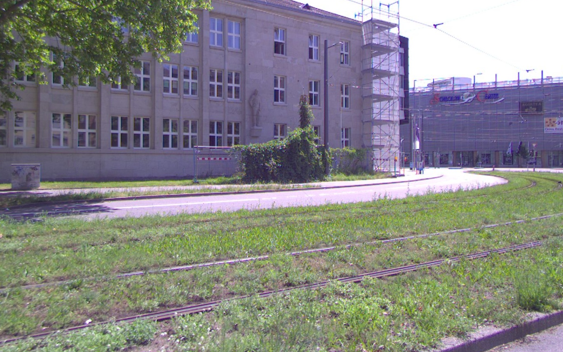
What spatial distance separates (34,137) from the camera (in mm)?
21690

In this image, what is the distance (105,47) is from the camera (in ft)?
42.6

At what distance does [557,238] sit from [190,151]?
22.4 m

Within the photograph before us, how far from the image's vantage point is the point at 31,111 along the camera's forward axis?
26.4 m

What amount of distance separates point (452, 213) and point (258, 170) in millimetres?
14740

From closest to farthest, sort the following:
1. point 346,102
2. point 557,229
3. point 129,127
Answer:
point 557,229
point 129,127
point 346,102

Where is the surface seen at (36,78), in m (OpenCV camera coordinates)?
(-13.73, -5.22, 21.44)

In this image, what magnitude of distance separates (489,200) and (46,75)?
22.4 metres

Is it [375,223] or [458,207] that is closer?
[375,223]

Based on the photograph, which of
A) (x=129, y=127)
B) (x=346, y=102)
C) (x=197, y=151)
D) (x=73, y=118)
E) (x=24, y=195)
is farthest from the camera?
(x=346, y=102)

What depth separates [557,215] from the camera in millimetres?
9854

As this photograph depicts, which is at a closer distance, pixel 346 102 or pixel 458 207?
pixel 458 207

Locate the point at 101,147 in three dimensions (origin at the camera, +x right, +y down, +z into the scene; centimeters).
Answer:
(-1080, -163, 2341)

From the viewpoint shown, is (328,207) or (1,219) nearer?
(1,219)

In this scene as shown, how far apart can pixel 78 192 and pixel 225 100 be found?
1600cm

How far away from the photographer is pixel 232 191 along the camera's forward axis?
15954 mm

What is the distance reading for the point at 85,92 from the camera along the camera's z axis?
909 inches

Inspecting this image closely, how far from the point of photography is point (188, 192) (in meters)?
15.1

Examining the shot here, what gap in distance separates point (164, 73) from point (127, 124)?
4142 millimetres

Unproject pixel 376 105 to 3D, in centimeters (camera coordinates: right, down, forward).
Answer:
(777, -563, 3414)

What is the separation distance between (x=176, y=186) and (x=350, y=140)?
21.3 meters

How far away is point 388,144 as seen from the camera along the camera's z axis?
34.8 meters

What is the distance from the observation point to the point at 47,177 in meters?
18.6
